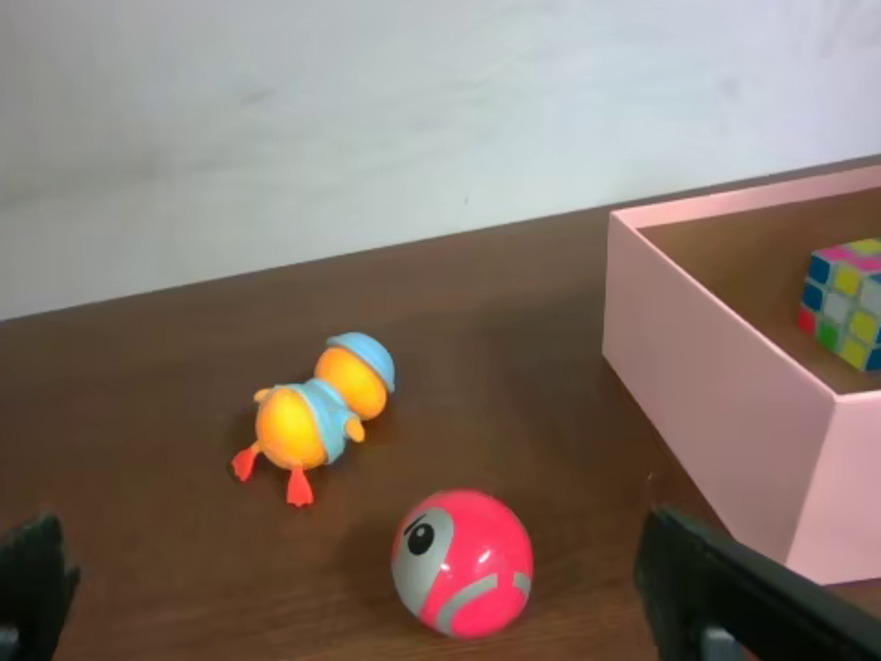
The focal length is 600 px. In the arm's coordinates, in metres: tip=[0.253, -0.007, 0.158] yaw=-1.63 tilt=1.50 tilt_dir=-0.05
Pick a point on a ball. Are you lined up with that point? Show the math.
Ball: at (461, 566)
Going straight down, the gripper lands: below the picture
Offset right in the picture ≈ 0.020 m
Offset up in the picture ≈ 0.084 m
Picture right, in the arm's axes = (cos(yaw), sin(yaw)) = (cos(-1.63), sin(-1.63)) = (-0.059, -0.998)
Picture up, in the arm's axes = (-sin(yaw), cos(yaw)) = (0.998, -0.059)
Move = offset right * picture right + offset up * picture up = 0.020 * (-0.059, -0.998) + 0.084 * (0.998, -0.059) = (0.083, -0.025) m
New position = tip + move = (0.253, -0.007) + (0.083, -0.025) = (0.336, -0.032) m
Distance to move = sqrt(0.083^2 + (-0.025)^2) = 0.087 m
Lined up (within 0.02 m)? 0.087 >= 0.02, so no
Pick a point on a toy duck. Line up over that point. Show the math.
Toy duck: at (355, 366)
Going straight down, the gripper lands: below the picture
Offset right in the picture ≈ -0.024 m
Offset up in the picture ≈ 0.246 m
Picture right, in the arm's axes = (cos(yaw), sin(yaw)) = (cos(-1.63), sin(-1.63)) = (-0.059, -0.998)
Picture up, in the arm's axes = (-sin(yaw), cos(yaw)) = (0.998, -0.059)
Move = offset right * picture right + offset up * picture up = -0.024 * (-0.059, -0.998) + 0.246 * (0.998, -0.059) = (0.247, 0.009) m
New position = tip + move = (0.253, -0.007) + (0.247, 0.009) = (0.500, 0.002) m
Distance to move = sqrt(0.247^2 + 0.009^2) = 0.247 m
Lined up before moving (within 0.02 m)? 0.247 >= 0.02, so no
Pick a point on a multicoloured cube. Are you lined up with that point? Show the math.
Multicoloured cube: at (874, 292)
Going straight down, the gripper lands: below the picture
Offset right in the picture ≈ 0.266 m
Offset up in the picture ≈ 0.224 m
Picture right, in the arm's axes = (cos(yaw), sin(yaw)) = (cos(-1.63), sin(-1.63)) = (-0.059, -0.998)
Picture up, in the arm's axes = (-sin(yaw), cos(yaw)) = (0.998, -0.059)
Move = offset right * picture right + offset up * picture up = 0.266 * (-0.059, -0.998) + 0.224 * (0.998, -0.059) = (0.208, -0.279) m
New position = tip + move = (0.253, -0.007) + (0.208, -0.279) = (0.461, -0.286) m
Distance to move = sqrt(0.208^2 + (-0.279)^2) = 0.348 m
Lined up (within 0.02 m)? 0.348 >= 0.02, so no
